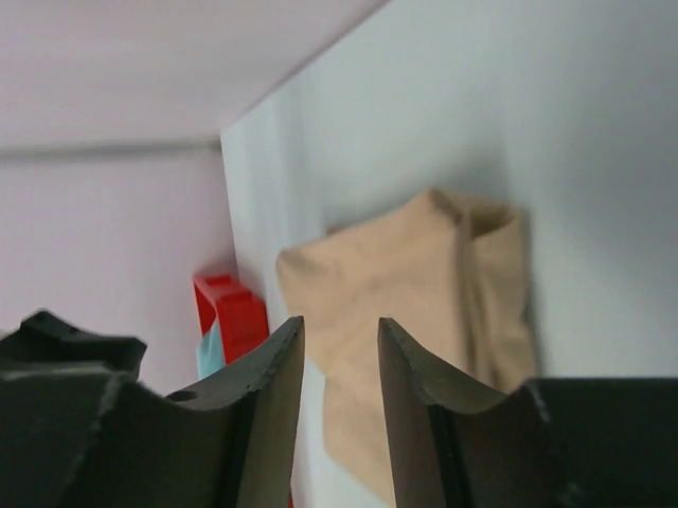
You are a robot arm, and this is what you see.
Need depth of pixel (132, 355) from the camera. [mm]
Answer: Approximately 324 mm.
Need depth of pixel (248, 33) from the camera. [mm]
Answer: Approximately 307 mm.
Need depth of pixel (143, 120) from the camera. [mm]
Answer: Approximately 607 mm.
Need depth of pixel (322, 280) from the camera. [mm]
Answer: Approximately 363 mm.
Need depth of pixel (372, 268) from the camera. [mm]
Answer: Approximately 290 mm.
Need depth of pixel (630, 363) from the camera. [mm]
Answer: Approximately 163 mm.
